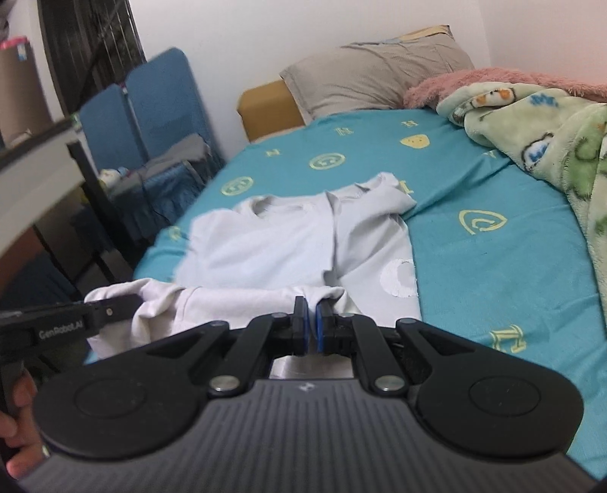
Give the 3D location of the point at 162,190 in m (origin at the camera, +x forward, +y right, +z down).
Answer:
(0.911, -0.525, -0.160)

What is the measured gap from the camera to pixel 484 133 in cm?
43.8

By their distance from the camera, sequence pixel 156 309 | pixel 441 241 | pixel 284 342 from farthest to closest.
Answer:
pixel 441 241
pixel 156 309
pixel 284 342

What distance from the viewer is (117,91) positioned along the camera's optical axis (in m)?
1.05

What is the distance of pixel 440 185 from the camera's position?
0.39 meters

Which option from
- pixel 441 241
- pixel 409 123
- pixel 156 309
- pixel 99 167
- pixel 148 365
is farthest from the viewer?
pixel 99 167

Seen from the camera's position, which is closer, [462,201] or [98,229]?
[462,201]

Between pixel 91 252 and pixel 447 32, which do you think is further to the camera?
pixel 91 252

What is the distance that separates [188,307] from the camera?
0.18 metres

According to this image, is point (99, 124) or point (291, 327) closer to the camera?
point (291, 327)

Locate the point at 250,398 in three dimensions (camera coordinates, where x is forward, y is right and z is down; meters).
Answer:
(0.051, -0.012, 0.034)

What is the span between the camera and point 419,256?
0.29 metres

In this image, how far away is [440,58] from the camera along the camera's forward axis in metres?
0.76

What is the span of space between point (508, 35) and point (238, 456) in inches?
49.70

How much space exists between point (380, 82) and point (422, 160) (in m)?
0.48

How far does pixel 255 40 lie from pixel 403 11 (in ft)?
2.02

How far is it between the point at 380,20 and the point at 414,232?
100.1 centimetres

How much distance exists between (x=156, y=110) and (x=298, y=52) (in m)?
0.71

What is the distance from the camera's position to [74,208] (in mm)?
1045

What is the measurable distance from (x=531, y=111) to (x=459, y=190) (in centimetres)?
24.0

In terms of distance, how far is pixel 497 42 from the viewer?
74.9 centimetres

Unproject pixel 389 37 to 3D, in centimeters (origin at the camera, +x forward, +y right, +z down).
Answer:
(88.6, 32.2, -78.3)

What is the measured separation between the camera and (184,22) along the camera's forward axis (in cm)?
90.4
